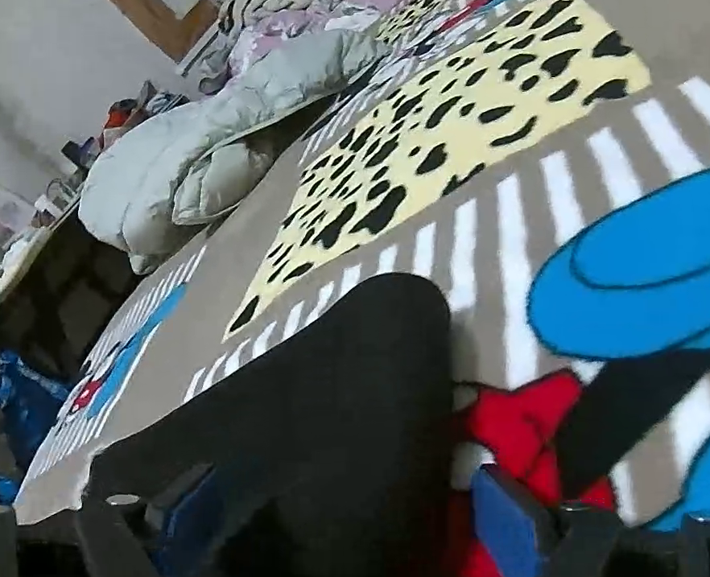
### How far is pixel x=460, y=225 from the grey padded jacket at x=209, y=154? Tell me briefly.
The distance is about 55.4 cm.

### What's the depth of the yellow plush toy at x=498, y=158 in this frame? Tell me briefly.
The camera can't see the yellow plush toy from here.

